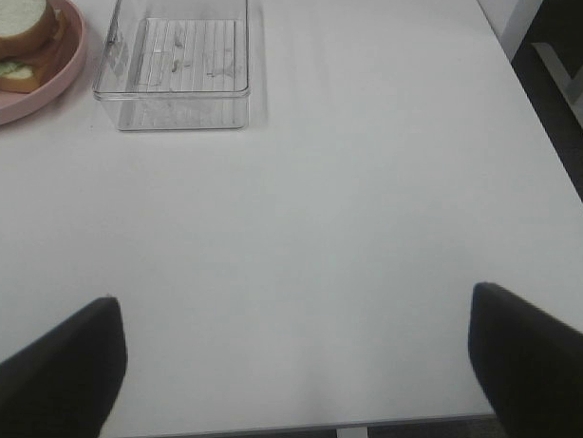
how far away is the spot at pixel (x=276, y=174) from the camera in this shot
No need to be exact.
17 inches

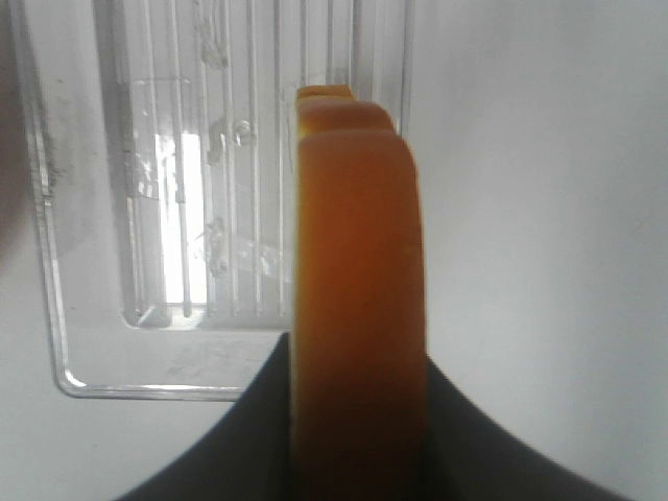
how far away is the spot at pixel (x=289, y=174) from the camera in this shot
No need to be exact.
9 inches

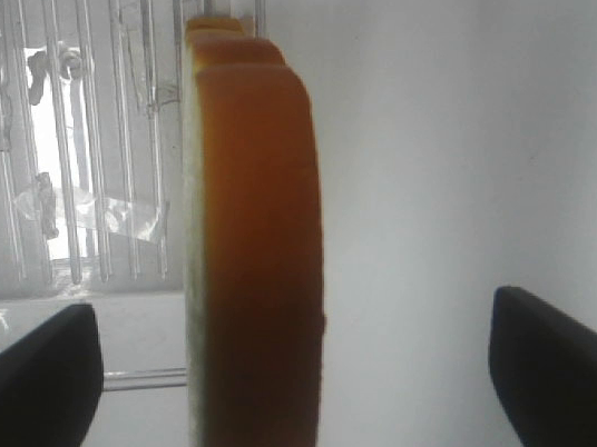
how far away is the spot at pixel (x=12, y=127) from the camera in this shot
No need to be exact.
8 inches

